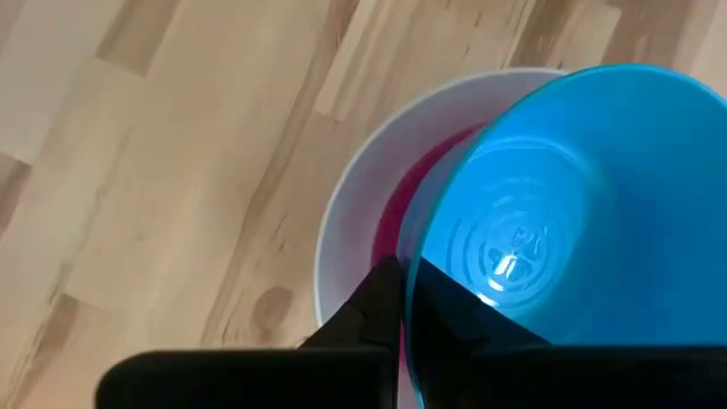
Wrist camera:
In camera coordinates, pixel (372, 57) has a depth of 20.3 cm.
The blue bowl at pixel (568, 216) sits 14.0 cm from the camera.
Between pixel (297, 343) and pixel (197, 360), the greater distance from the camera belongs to pixel (297, 343).
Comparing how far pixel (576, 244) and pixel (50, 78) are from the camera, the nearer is pixel (576, 244).
